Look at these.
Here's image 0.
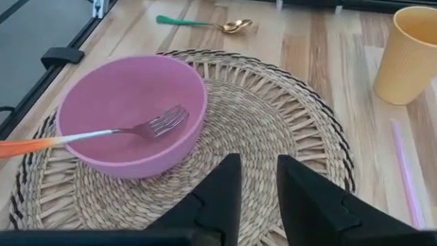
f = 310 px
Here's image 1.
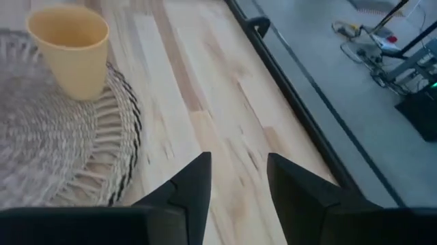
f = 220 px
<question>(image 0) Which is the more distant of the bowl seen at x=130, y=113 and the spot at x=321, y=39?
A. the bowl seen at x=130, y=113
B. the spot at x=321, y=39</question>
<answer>B</answer>
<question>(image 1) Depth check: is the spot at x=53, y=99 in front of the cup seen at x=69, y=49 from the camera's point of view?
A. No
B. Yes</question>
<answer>A</answer>
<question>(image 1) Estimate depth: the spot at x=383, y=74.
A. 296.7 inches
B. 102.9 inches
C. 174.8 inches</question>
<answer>B</answer>
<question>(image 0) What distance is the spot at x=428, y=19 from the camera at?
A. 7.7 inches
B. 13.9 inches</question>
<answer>B</answer>
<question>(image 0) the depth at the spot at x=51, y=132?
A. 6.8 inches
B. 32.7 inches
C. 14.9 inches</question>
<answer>C</answer>
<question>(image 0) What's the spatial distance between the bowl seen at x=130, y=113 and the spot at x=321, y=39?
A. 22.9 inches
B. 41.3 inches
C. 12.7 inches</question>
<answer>C</answer>
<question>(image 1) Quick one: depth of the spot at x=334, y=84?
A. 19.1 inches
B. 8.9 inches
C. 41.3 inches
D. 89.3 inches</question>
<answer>D</answer>
